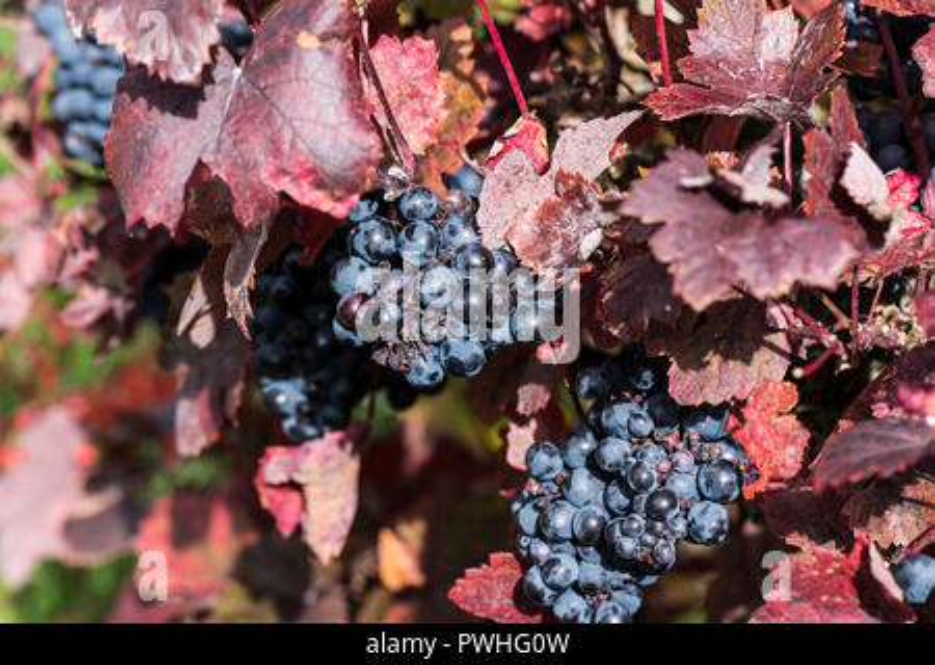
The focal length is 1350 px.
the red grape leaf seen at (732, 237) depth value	42 centimeters
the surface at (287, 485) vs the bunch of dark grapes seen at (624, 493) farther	the surface at (287, 485)
